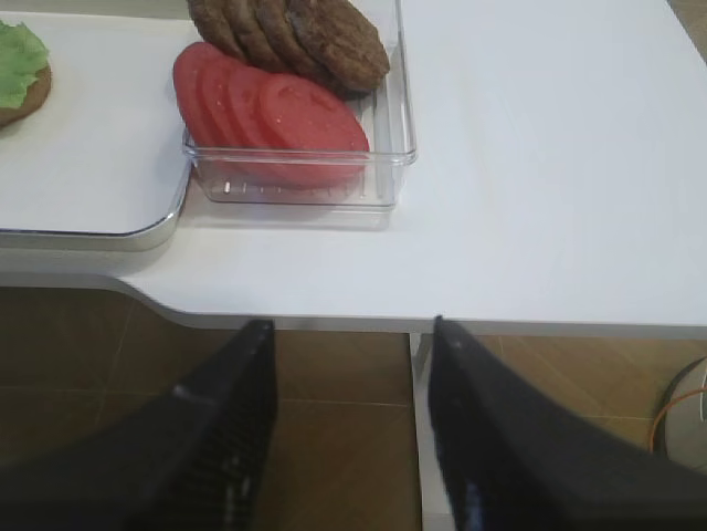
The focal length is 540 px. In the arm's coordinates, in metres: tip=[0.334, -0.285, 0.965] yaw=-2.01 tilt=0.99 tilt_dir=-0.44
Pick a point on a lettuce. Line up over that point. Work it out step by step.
Lettuce: at (23, 52)
Where the gripper would land: (355, 517)
Offset right in the image ≈ -0.233 m
Offset up in the image ≈ 0.291 m
Image right, in the arm's axes = (cos(yaw), sin(yaw)) = (cos(-2.01), sin(-2.01)) = (-0.425, -0.905)
Image up, in the arm's axes = (-sin(yaw), cos(yaw)) = (0.905, -0.425)
Move = offset right * image right + offset up * image up = -0.233 * (-0.425, -0.905) + 0.291 * (0.905, -0.425) = (0.362, 0.087) m
Goal = tip + move = (0.334, -0.285) + (0.362, 0.087) = (0.696, -0.198) m
Distance to move = sqrt(0.362^2 + 0.087^2) = 0.372 m
Lined up before moving (within 0.02 m)? 0.372 >= 0.02, so no
